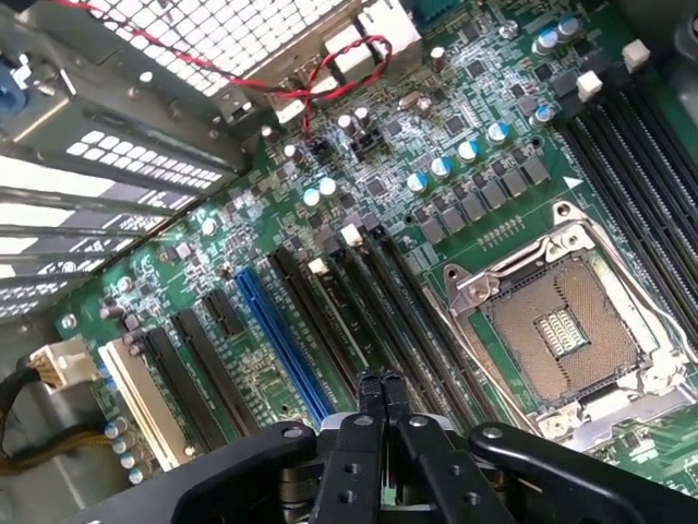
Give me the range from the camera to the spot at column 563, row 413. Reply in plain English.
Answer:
The picture puts the spot at column 563, row 413 at a depth of 19.2 cm.
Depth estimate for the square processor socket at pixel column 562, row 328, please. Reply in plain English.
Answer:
The depth of the square processor socket at pixel column 562, row 328 is 19.2 cm.
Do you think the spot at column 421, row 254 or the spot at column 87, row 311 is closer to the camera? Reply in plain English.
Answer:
The nearer to the camera, of the spot at column 421, row 254 and the spot at column 87, row 311, is the spot at column 421, row 254.
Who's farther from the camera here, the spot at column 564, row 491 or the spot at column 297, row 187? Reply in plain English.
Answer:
From the camera's viewpoint, the farther of the spot at column 564, row 491 and the spot at column 297, row 187 is the spot at column 297, row 187.
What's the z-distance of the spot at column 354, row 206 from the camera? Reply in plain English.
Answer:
The estimated depth of the spot at column 354, row 206 from the camera is 20.7 cm.
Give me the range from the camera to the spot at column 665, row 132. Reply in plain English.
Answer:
The distance between the camera and the spot at column 665, row 132 comes out to 18.1 cm.
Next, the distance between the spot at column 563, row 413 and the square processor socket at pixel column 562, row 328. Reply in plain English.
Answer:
Measured point to point, the spot at column 563, row 413 and the square processor socket at pixel column 562, row 328 are 3.8 cm apart.
